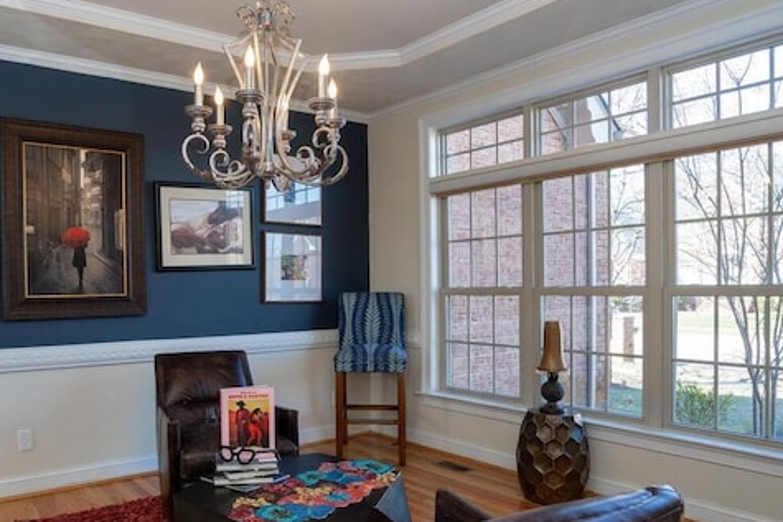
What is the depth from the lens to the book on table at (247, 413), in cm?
285.4
